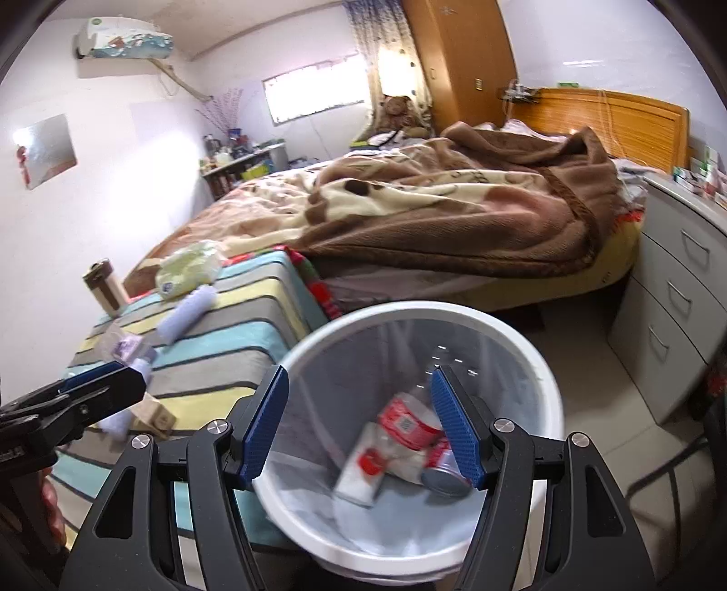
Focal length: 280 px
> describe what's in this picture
A gripper is held over an open bin with some rubbish in it, in a bedroom with an unmade bed, a cloth-covered table and a set of drawers.
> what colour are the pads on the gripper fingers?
The pads on the gripper fingers are blue.
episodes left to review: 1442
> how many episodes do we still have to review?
There are 1442 episodes left to review.
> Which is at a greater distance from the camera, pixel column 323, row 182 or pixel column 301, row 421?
pixel column 323, row 182
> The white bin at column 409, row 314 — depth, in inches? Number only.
10.9
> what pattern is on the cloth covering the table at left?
Multicoloured stripes
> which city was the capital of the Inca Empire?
Cusco was the capital of the Inca Empire.
